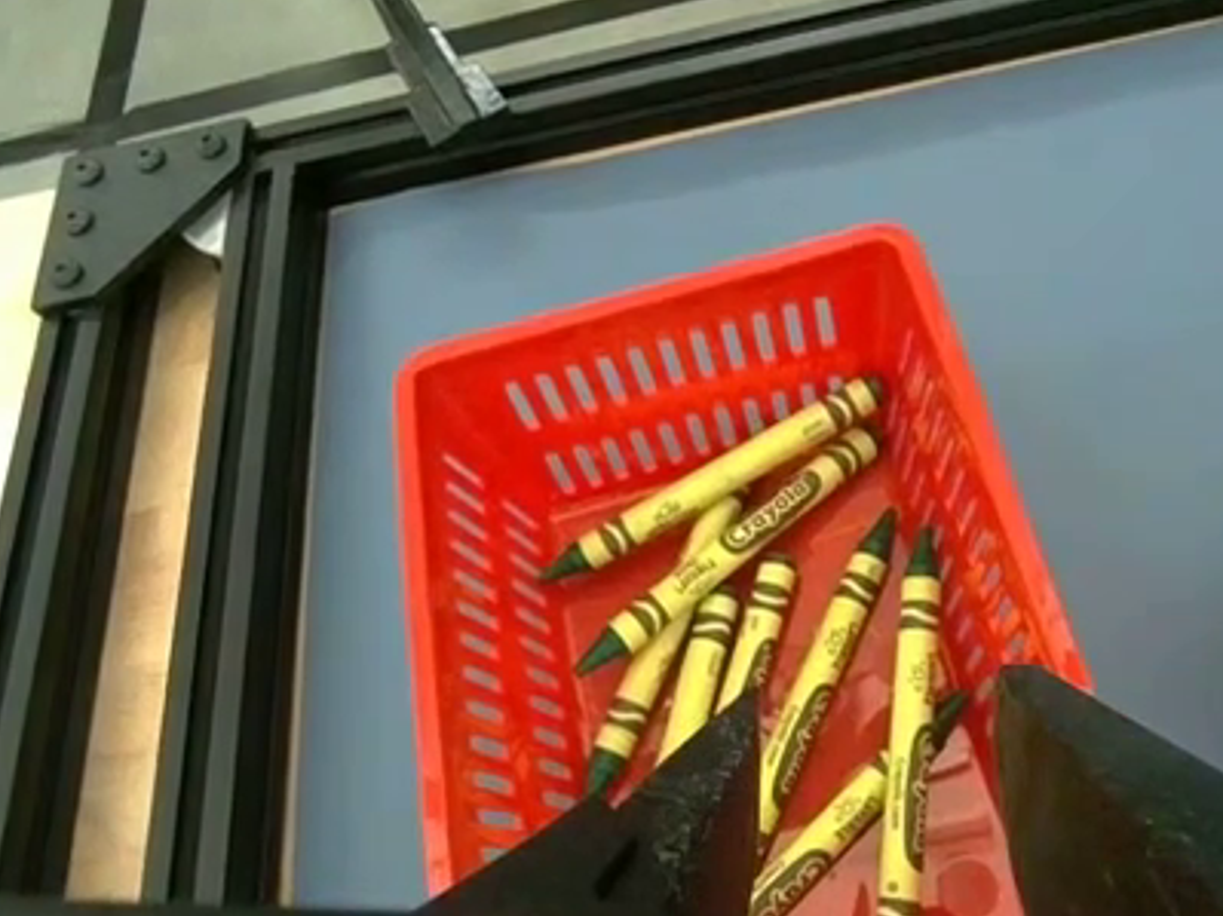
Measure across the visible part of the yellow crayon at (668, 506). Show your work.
Actual span ≈ 9.2 cm
Opposite edges: (544, 577), (880, 387)
Span in the image = √((880 − 544)² + (577 − 387)²) = 386 px
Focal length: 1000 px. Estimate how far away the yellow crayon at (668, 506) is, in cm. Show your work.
Distance from the camera = focal length × actual span ÷ span in the image = 1000 × 9.2 ÷ 386 = 23.8 cm
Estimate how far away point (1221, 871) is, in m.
0.06
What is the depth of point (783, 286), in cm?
21.5
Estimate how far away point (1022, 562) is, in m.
0.17
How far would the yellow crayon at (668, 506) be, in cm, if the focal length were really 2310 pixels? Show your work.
Distance from the camera = focal length × actual span ÷ span in the image = 2310 × 9.2 ÷ 386 = 55.1 cm
